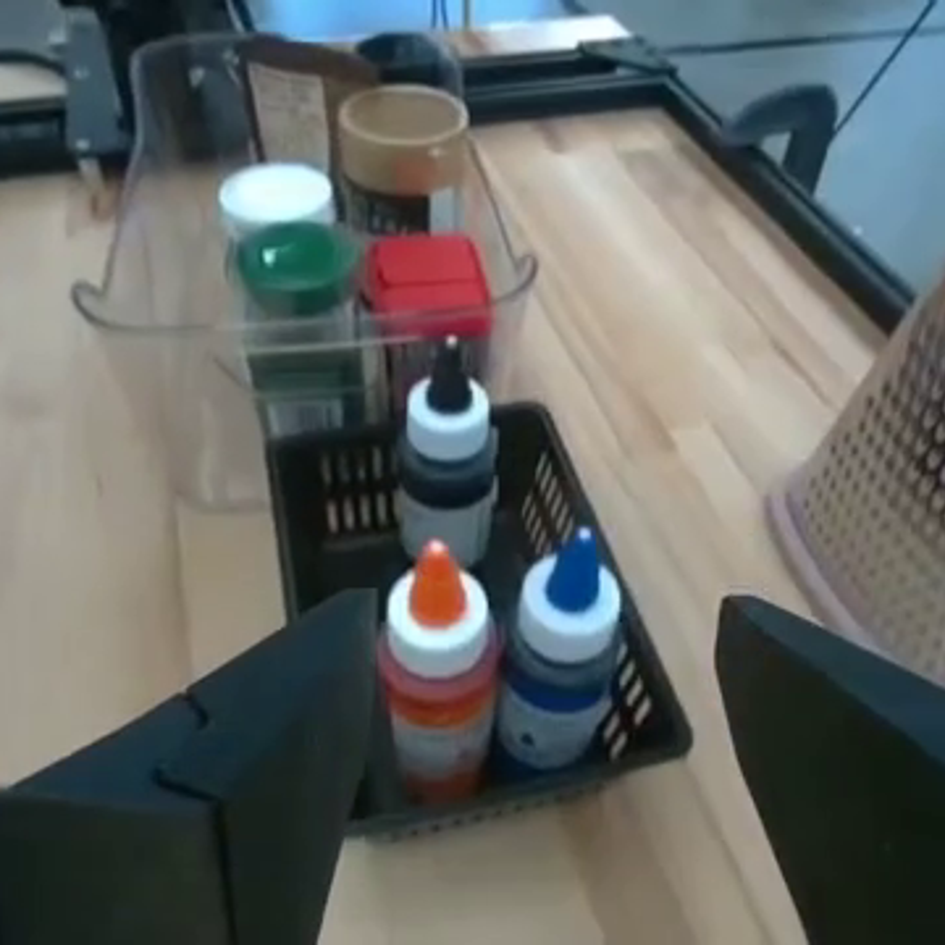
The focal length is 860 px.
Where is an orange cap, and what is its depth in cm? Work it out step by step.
Position in the image: (434, 594)
Opposite edges: (438, 542), (438, 626)
Size in the image = 626 − 542 = 84 px
Physical size ≈ 2.2 cm
Depth = focal length × physical size ÷ size in the image = 860 × 2.2 ÷ 84 = 22.5 cm
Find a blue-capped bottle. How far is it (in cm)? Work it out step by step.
Position in the image: (563, 641)
Opposite edges: (510, 641), (614, 657)
Size in the image = √((614 − 510)² + (657 − 641)²) = 105 px
Physical size ≈ 2.9 cm
Depth = focal length × physical size ÷ size in the image = 860 × 2.9 ÷ 105 = 23.8 cm
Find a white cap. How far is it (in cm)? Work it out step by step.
Position in the image: (271, 195)
Opposite edges: (222, 206), (333, 186)
Size in the image = √((333 − 222)² + (206 − 186)²) = 113 px
Physical size ≈ 4.5 cm
Depth = focal length × physical size ÷ size in the image = 860 × 4.5 ÷ 113 = 34.2 cm
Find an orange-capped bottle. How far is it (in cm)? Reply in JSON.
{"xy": [442, 652], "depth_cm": 22.5}
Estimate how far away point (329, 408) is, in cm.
33.8
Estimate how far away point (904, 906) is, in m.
0.068
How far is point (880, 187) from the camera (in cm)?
228.8
